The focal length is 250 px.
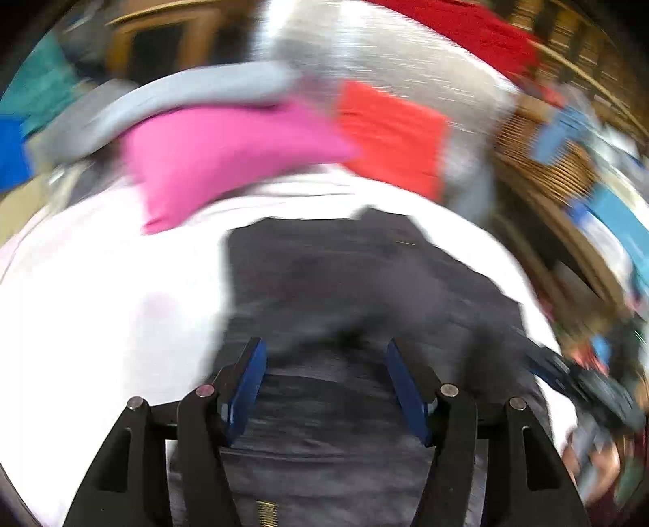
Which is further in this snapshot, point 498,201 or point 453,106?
point 498,201

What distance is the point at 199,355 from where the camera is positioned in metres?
0.210

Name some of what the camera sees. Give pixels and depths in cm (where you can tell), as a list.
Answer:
- folded red garment (393, 138): 70.1 cm
- large dark grey jacket (344, 284)
- folded pink garment (226, 154): 30.1 cm
- white sheet (101, 304)

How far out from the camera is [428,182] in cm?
75.6

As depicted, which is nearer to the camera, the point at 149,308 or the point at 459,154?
the point at 149,308

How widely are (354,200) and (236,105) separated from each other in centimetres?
31.4

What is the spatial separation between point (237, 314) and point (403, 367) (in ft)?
0.543

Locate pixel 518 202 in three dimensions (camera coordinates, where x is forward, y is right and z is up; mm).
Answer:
(841, 882, 344)

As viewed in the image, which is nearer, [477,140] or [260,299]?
[260,299]

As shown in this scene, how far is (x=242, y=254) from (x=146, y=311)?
0.429 feet

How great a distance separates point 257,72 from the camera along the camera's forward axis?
0.302 meters

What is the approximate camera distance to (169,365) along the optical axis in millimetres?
192

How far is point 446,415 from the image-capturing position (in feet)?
0.212

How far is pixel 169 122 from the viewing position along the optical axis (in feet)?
0.860

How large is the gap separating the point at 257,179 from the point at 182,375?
305mm

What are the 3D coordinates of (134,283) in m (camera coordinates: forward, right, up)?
(0.229, -0.221, -0.007)

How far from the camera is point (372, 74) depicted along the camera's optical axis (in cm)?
65.3

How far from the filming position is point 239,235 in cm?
30.6
